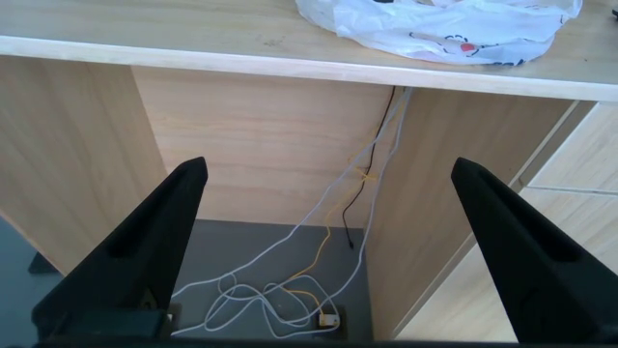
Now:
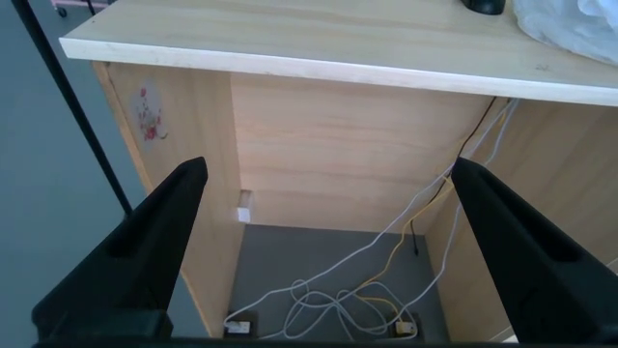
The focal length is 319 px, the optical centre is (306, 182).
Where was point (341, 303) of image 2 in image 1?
[266, 295]
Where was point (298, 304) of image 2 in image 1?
[223, 296]
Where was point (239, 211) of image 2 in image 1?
hidden
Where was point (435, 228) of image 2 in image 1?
[367, 222]
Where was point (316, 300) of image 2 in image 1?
[241, 292]
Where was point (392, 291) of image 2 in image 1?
[321, 285]
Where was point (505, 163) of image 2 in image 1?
[404, 153]
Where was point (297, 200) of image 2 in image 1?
[226, 193]
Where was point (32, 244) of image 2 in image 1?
out of view
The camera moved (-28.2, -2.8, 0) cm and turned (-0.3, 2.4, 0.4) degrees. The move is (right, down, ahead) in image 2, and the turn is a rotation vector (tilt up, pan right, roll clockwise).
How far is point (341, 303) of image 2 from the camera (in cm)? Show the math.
Match in image 1: (266, 295)
Lens distortion: small
With the camera's turn undone = (266, 295) rotated by (0.3, -2.4, -0.4) degrees = (253, 294)
Disparity in x = 253 − 341 = -88 px
Pixels from centre = 253 − 306 = -53 px
Depth = (focal length × move right − pixels from centre × move ahead) / disparity = (319 × (-28.2) − (-53) × 0) / (-88) = (-8995.8 − 0) / (-88) = -8995.8 / (-88) = 102.2 cm
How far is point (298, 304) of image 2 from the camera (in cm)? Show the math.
Match in image 1: (223, 296)
Lens distortion: small
With the camera's turn undone = (223, 296) rotated by (0.3, -2.4, -0.4) degrees = (210, 296)
Disparity in x = 210 − 298 = -88 px
Pixels from centre = 210 − 306 = -96 px
Depth = (focal length × move right − pixels from centre × move ahead) / disparity = (319 × (-28.2) − (-96) × 0) / (-88) = (-8995.8 − 0) / (-88) = -8995.8 / (-88) = 102.2 cm
